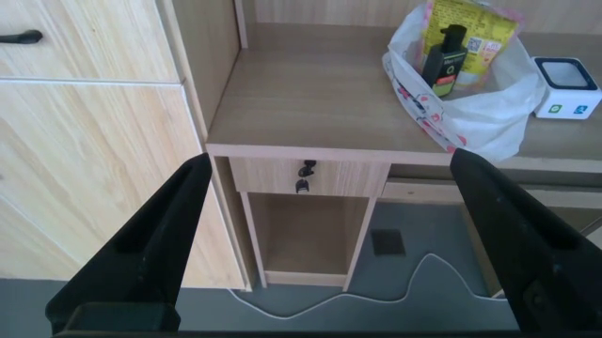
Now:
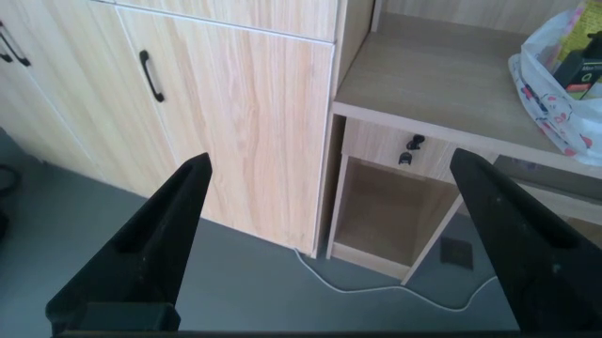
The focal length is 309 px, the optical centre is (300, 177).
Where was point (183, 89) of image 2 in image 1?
[20, 161]
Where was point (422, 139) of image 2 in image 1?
[314, 163]
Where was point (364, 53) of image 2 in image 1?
[237, 76]
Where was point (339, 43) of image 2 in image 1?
[189, 81]
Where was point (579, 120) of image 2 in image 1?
[451, 120]
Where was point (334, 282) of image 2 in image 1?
[276, 310]
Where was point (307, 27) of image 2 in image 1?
[142, 71]
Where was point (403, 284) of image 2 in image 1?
[345, 291]
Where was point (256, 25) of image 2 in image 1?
[78, 77]
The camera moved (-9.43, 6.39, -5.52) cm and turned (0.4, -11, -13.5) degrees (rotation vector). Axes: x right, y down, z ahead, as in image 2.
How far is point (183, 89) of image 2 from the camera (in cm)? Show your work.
In image 1: (20, 161)
Lens distortion: small
With the camera's turn undone = (20, 161) rotated by (-0.4, 11, 13.5) degrees = (122, 115)
Parallax in x = 122 − 183 = -61 px
Pixels from centre = 122 − 300 = -178 px
Depth = (focal length × move right − pixels from centre × move ahead) ÷ parallax = (309 × (-9.43) − (-178) × (-5.52)) ÷ (-61) = (-2913.87 − 982.56) ÷ (-61) = -3896.43 ÷ (-61) = 63.9 cm
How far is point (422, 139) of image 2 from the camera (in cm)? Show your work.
In image 1: (314, 163)
Lens distortion: small
With the camera's turn undone = (314, 163) rotated by (-0.4, 11, 13.5) degrees = (377, 176)
Parallax in x = 377 − 422 = -45 px
Pixels from centre = 377 − 300 = 77 px
Depth = (focal length × move right − pixels from centre × move ahead) ÷ parallax = (309 × (-9.43) − 77 × (-5.52)) ÷ (-45) = (-2913.87 − (-425.04)) ÷ (-45) = -2488.83 ÷ (-45) = 55.3 cm
